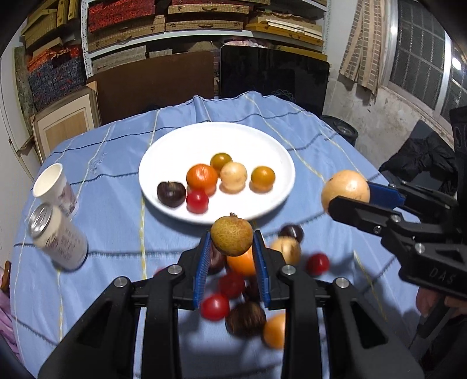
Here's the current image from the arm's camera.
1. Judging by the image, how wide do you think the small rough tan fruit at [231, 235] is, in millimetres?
27 mm.
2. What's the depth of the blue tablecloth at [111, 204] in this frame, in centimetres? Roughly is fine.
25 cm.
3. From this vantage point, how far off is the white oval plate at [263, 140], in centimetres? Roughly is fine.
35 cm.
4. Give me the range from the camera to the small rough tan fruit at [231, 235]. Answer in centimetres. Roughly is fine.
11 cm.
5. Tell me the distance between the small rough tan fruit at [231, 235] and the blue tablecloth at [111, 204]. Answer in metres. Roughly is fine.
0.24 m.
